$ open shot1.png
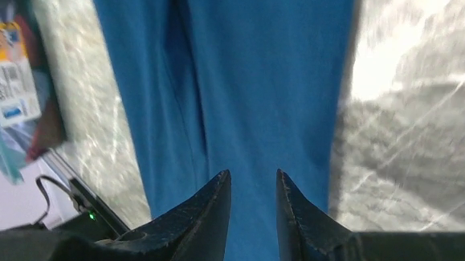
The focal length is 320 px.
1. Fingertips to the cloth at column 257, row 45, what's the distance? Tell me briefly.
Roughly 2.8 inches.
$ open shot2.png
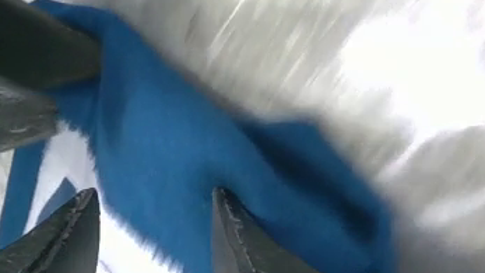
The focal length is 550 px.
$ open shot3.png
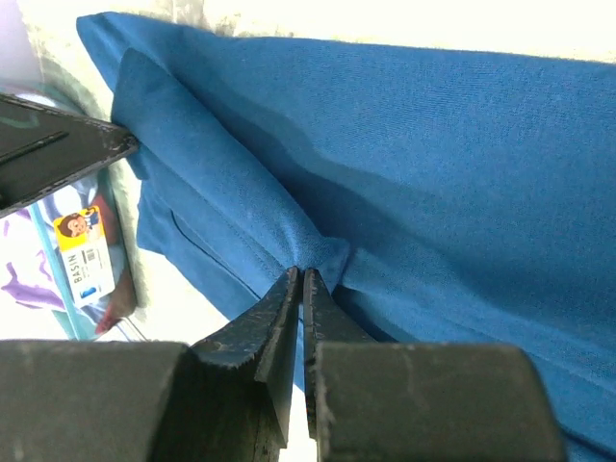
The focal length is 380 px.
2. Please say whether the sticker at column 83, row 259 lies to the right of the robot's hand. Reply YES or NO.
NO
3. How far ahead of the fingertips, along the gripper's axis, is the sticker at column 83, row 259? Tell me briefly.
Still 6.3 inches.
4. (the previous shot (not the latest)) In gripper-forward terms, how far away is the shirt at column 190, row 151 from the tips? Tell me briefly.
About 0.9 inches, forward only.
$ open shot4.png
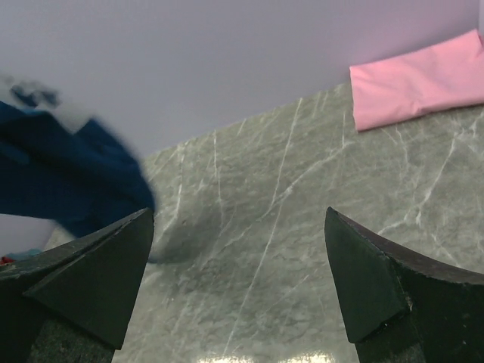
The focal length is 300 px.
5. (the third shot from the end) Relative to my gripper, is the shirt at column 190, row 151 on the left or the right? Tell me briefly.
Right.
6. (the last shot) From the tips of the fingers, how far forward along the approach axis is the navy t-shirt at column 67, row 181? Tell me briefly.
5.3 inches or so.
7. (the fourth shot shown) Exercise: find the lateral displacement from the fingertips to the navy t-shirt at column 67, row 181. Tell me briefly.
My estimate is 8.1 inches left.
